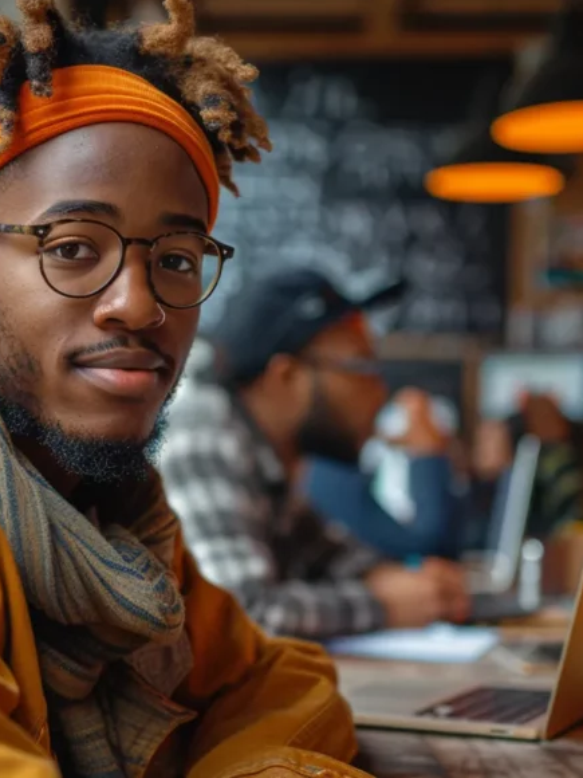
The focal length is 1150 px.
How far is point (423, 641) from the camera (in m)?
2.277
